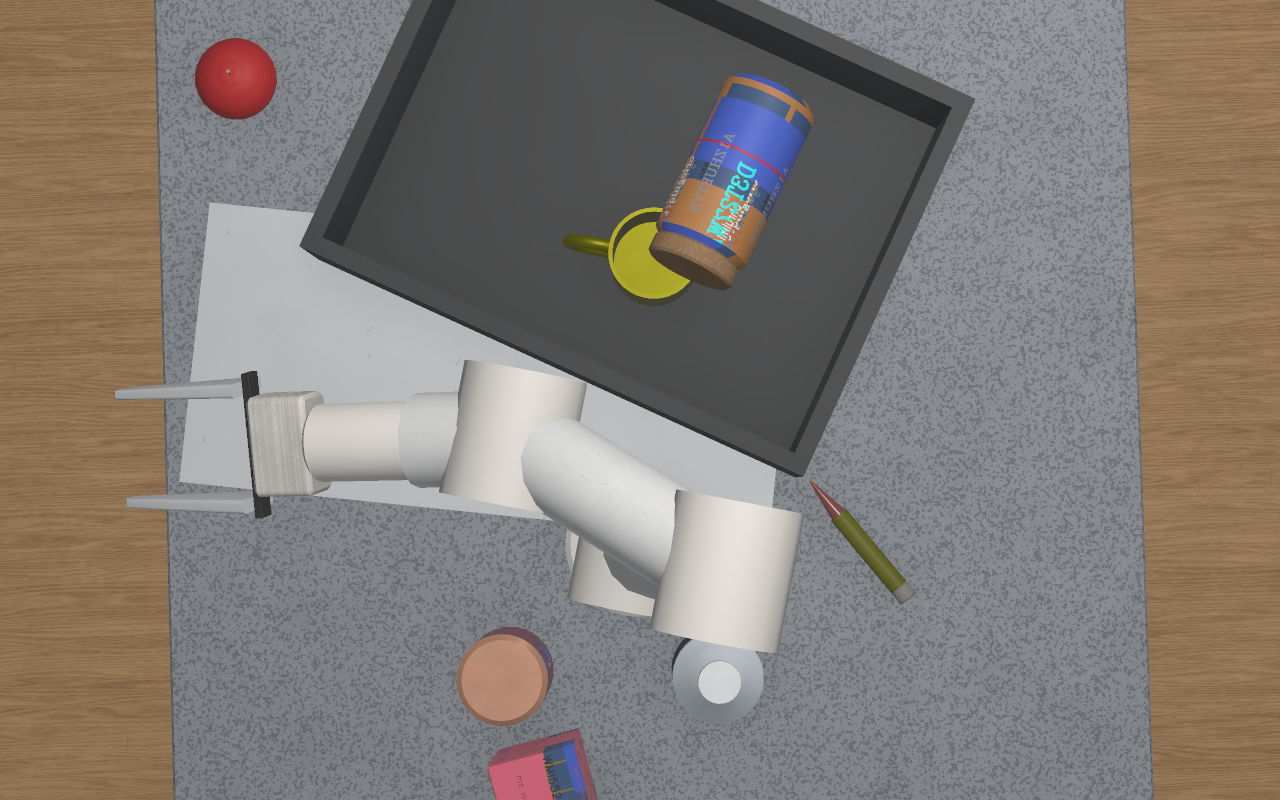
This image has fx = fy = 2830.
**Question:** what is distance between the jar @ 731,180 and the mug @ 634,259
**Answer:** Around 0.17 m, point to point.

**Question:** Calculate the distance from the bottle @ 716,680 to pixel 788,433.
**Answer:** I'd say 0.24 m.

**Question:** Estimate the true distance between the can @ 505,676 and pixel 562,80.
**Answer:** Roughly 0.46 m.

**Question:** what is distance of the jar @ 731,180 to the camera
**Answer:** 2.01 m.

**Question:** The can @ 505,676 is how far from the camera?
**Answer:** Roughly 2.03 m.

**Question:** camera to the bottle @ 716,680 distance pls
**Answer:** Depth: 1.99 m.

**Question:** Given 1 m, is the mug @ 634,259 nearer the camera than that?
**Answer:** No

